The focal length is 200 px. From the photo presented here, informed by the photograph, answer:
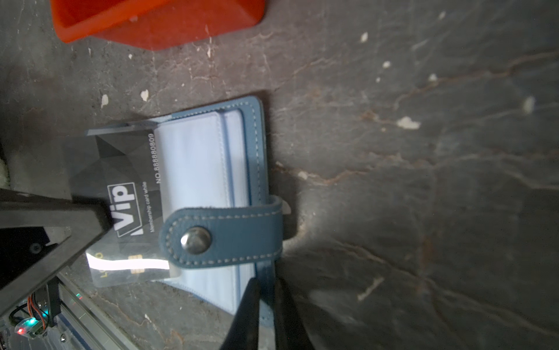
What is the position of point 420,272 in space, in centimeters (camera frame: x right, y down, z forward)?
(5.4, 3.2, 6.9)

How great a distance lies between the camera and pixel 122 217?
0.386 feet

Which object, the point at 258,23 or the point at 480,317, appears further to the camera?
the point at 258,23

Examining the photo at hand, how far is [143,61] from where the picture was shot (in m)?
0.12

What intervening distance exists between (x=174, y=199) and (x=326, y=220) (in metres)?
0.09

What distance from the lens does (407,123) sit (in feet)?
0.21

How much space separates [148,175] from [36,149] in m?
0.24

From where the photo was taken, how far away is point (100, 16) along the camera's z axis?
0.232ft

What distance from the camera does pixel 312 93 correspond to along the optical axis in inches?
3.08

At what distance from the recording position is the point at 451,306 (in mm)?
66

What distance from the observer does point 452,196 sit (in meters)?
0.06

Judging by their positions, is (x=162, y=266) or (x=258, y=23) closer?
(x=258, y=23)

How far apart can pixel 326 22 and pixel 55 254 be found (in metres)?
0.17

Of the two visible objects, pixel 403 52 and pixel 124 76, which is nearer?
pixel 403 52

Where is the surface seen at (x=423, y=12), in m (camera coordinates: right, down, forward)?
(0.048, -0.047, 0.060)

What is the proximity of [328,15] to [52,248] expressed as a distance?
171 mm

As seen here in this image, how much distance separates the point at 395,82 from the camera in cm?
6.5

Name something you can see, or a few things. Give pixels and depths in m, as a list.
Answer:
- black card (121, 181): 0.116 m
